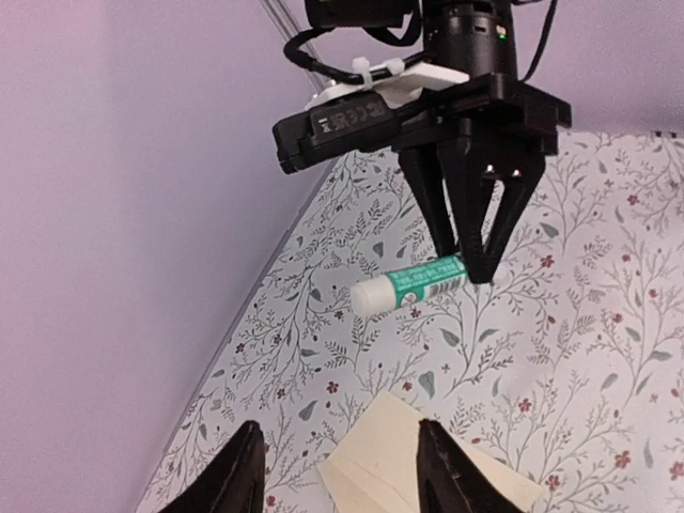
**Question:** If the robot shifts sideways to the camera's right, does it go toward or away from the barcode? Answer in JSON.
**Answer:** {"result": "toward"}

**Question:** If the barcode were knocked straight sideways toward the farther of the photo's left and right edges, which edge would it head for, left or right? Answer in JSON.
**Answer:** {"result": "left"}

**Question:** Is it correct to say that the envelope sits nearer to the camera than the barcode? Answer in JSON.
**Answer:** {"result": "no"}

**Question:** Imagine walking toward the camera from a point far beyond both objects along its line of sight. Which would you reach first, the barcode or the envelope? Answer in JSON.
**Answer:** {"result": "the envelope"}

